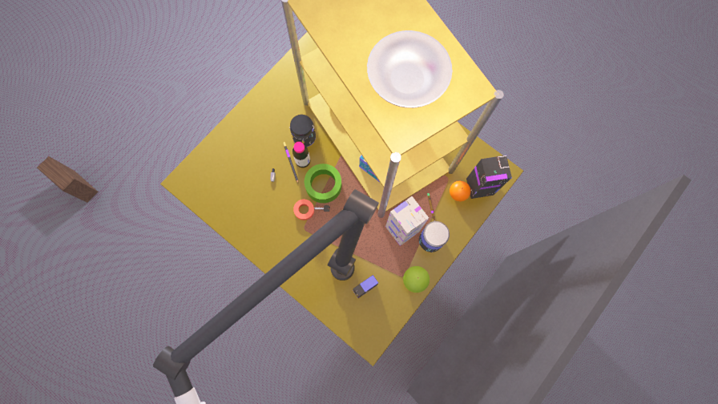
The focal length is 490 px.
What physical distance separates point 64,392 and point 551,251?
213.5 centimetres

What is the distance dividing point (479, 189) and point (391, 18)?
57.4 centimetres

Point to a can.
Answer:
[433,236]

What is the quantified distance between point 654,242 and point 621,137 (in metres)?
0.55

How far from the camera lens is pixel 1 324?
7.383 ft

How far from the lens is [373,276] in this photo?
1.38 meters

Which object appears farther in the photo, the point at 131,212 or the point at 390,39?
the point at 131,212

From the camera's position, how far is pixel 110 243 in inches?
92.53

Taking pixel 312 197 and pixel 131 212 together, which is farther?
pixel 131 212

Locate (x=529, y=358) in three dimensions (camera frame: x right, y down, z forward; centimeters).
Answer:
(39.6, 36.4, 114.4)

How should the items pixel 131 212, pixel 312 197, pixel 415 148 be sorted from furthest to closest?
pixel 131 212 > pixel 312 197 > pixel 415 148

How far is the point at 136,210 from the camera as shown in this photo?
239.2 cm

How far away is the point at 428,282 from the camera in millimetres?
1411

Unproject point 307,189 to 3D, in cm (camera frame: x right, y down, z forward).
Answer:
(-15.5, -3.7, 147.8)

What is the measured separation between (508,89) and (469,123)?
0.951 ft

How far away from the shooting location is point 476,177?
1437 mm

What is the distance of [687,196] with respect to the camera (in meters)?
2.45

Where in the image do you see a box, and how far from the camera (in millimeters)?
[365,286], 1376 millimeters

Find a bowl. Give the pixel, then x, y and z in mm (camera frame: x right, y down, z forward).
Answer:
(409,69), at (109, -283, 1050)

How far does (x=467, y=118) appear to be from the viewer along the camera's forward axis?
8.325 ft
